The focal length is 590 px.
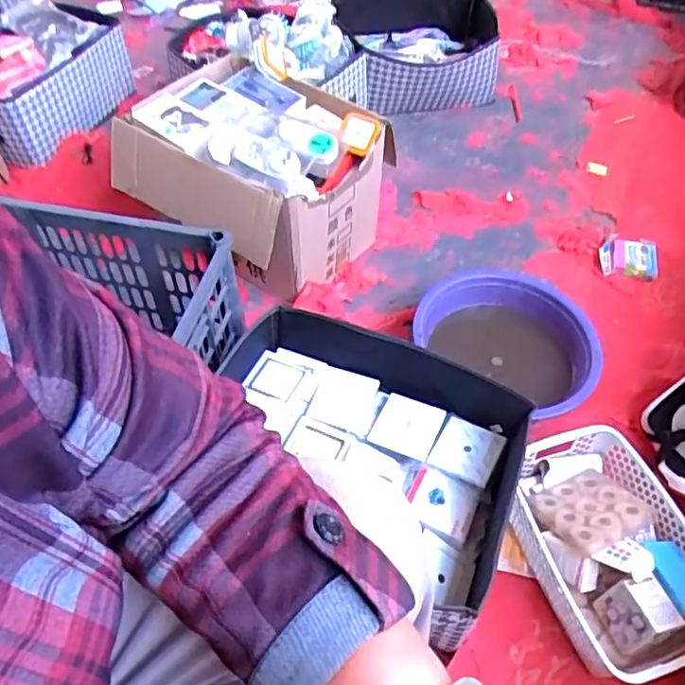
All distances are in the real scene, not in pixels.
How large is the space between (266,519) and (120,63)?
1.63m

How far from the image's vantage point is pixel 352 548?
29.7cm

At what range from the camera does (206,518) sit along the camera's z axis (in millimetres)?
303

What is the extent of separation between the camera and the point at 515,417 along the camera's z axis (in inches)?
31.48

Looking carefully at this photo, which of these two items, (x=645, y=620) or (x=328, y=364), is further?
(x=328, y=364)

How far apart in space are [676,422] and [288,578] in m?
0.87

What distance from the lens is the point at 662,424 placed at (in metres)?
0.93

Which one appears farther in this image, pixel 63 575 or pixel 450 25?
pixel 450 25

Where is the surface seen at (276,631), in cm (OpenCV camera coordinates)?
(-3.0, 13.2, 27.1)

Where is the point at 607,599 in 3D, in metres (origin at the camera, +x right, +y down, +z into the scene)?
(0.330, 0.320, 0.738)

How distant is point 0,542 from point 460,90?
1.47m

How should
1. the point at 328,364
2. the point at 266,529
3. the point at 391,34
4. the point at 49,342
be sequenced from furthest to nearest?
the point at 391,34 → the point at 328,364 → the point at 266,529 → the point at 49,342

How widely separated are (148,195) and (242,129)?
221 millimetres

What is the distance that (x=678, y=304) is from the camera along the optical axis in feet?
3.76

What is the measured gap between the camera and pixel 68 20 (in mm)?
1625

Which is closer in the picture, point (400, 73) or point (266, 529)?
point (266, 529)

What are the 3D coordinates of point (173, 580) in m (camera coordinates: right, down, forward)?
(-0.086, 0.122, 0.303)

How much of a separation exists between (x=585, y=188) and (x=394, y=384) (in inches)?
31.02

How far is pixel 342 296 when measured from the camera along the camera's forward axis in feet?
3.79

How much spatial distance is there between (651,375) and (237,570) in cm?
95.5

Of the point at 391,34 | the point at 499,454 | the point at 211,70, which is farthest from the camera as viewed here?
the point at 391,34

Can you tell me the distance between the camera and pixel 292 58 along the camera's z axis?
1.44 metres

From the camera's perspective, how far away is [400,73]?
1510 mm
